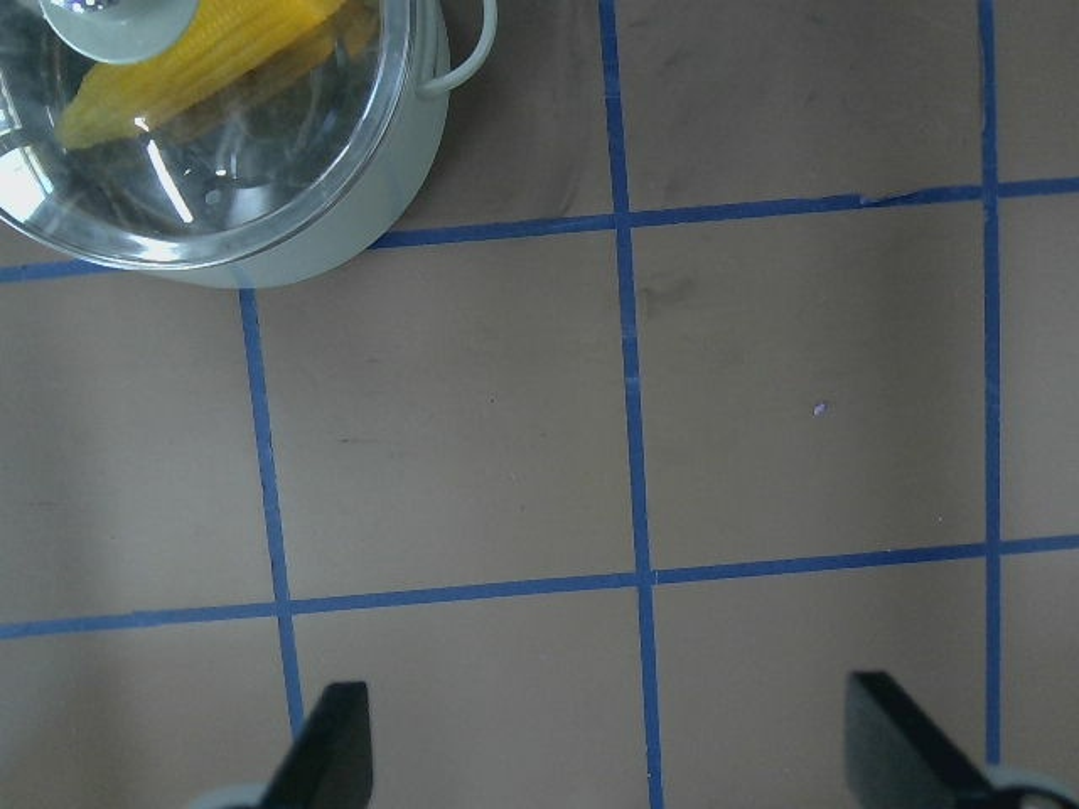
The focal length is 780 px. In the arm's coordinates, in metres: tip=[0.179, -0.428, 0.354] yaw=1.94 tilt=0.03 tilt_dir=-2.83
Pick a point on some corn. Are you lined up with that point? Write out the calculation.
Corn: at (122, 100)
Going straight down, the gripper lands at: (563, 458)
Error right in the picture ≈ -0.231 m
Error up in the picture ≈ 0.205 m
Picture right, in the arm's axes = (cos(yaw), sin(yaw)) = (cos(1.94), sin(1.94)) = (-0.361, 0.933)
Picture up, in the arm's axes = (-sin(yaw), cos(yaw)) = (-0.933, -0.361)
Move = error right · picture right + error up · picture up = -0.231 · (-0.361, 0.933) + 0.205 · (-0.933, -0.361) = (-0.108, -0.290) m
New position = tip + move = (0.179, -0.428) + (-0.108, -0.290) = (0.071, -0.718) m
Distance to move = √((-0.108)² + (-0.290)²) = 0.309 m
Lined up (within 0.02 m)? 0.309 ≥ 0.02, so no
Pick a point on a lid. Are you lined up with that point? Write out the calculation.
Lid: at (186, 159)
Going straight down, the gripper lands at: (563, 458)
Error right in the picture ≈ -0.214 m
Error up in the picture ≈ 0.184 m
Picture right, in the arm's axes = (cos(yaw), sin(yaw)) = (cos(1.94), sin(1.94)) = (-0.361, 0.933)
Picture up, in the arm's axes = (-sin(yaw), cos(yaw)) = (-0.933, -0.361)
Move = error right · picture right + error up · picture up = -0.214 · (-0.361, 0.933) + 0.184 · (-0.933, -0.361) = (-0.094, -0.266) m
New position = tip + move = (0.179, -0.428) + (-0.094, -0.266) = (0.085, -0.694) m
Distance to move = √((-0.094)² + (-0.266)²) = 0.282 m
Lined up (within 0.02 m)? 0.282 ≥ 0.02, so no
